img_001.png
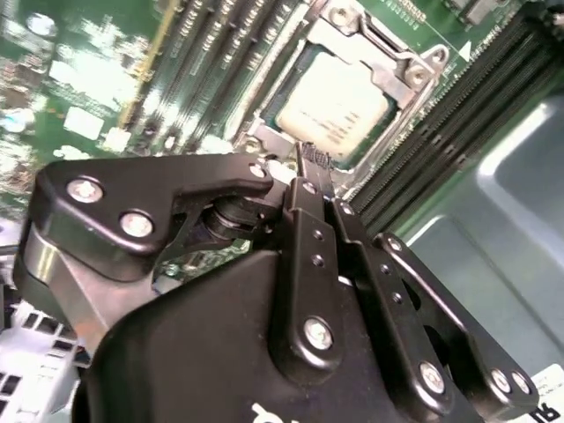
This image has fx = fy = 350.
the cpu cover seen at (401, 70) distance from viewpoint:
6.2 inches
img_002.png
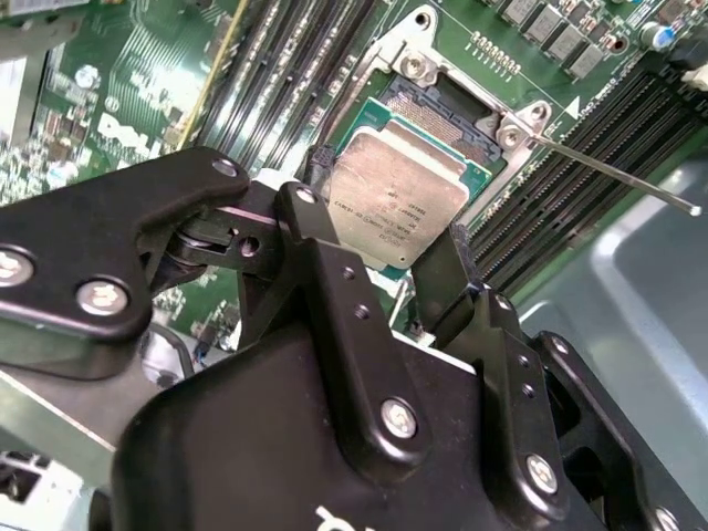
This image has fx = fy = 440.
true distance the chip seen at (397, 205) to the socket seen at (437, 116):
1.7 inches
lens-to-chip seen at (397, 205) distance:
5.7 inches
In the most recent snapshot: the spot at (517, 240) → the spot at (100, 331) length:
7.0 inches
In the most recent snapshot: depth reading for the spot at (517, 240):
7.8 inches
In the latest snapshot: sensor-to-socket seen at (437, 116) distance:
6.4 inches
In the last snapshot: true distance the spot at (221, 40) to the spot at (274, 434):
5.6 inches
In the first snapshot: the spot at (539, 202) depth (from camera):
6.4 inches
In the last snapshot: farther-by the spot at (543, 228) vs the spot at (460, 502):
5.0 inches
